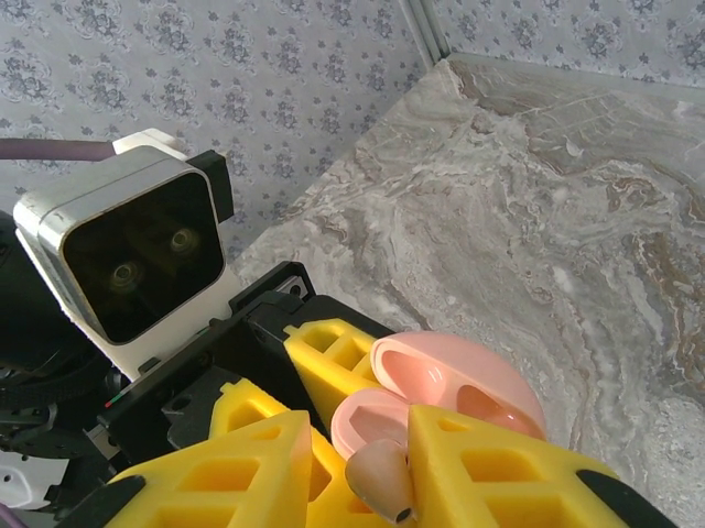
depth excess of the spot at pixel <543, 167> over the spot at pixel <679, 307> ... 15.0 cm
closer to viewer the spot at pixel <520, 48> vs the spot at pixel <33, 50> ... the spot at pixel <33, 50>
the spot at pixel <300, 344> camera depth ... 14.5 cm
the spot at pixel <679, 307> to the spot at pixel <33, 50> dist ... 72.5 cm
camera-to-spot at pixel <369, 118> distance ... 78.5 cm
